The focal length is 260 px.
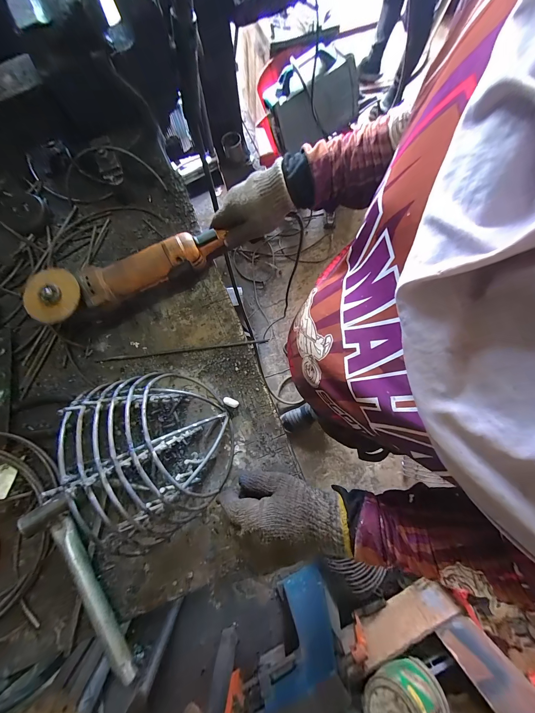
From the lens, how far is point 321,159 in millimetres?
340

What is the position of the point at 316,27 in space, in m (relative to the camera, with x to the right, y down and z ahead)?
(0.200, -1.334, 1.045)

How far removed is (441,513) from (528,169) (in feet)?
1.034

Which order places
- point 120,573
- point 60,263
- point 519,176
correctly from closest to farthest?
point 519,176 < point 120,573 < point 60,263

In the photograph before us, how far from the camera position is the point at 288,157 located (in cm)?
35.8

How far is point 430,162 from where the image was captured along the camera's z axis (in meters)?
0.176

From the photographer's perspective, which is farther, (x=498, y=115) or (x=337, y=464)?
(x=337, y=464)

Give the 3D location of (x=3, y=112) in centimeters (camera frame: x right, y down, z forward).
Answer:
(-39.2, -36.1, 38.2)

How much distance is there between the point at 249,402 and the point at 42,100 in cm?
54.3

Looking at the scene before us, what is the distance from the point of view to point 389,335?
0.218 m

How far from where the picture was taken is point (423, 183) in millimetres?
179

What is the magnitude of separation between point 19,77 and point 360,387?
62.7 centimetres

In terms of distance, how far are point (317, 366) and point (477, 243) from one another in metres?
0.190

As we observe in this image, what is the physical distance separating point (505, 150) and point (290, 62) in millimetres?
1341

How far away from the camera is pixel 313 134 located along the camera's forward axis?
1186 millimetres

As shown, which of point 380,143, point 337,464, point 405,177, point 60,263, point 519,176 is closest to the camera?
point 519,176

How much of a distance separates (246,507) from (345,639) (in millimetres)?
1133

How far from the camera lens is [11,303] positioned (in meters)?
0.461

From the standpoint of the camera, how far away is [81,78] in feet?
1.201

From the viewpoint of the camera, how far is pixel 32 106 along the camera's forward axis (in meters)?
0.383

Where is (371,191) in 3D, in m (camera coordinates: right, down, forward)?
(0.146, -0.232, 0.362)

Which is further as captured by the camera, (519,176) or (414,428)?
(414,428)

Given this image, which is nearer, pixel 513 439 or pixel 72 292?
pixel 513 439
